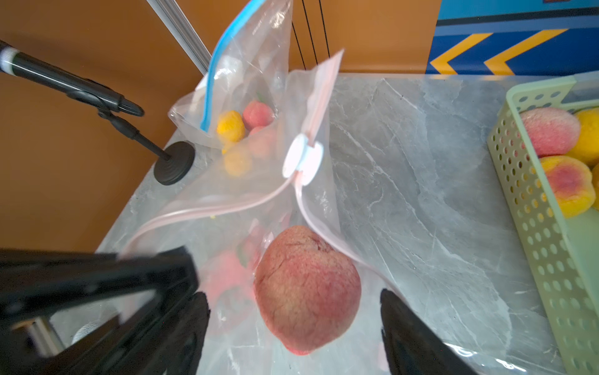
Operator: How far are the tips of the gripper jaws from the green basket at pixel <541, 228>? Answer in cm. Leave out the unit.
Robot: 28.4
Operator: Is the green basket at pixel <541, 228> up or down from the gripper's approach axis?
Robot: down
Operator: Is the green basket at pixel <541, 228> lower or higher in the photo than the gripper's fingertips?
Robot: higher
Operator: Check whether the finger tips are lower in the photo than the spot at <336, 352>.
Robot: no
